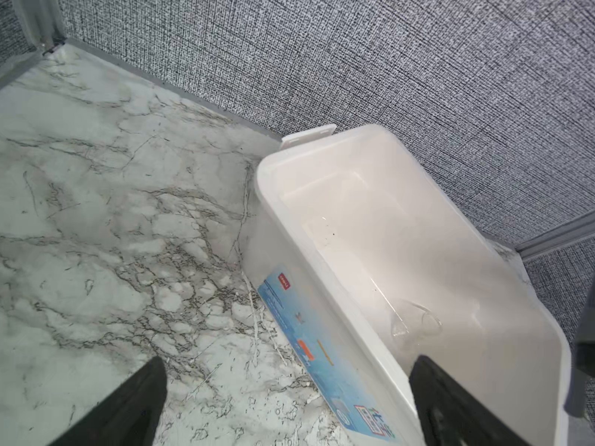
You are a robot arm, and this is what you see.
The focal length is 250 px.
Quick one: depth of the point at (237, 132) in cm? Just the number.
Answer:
47.1
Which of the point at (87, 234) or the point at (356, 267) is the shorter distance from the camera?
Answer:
point at (87, 234)
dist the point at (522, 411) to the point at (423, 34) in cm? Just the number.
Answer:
47.9
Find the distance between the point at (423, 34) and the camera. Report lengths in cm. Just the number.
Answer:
41.0
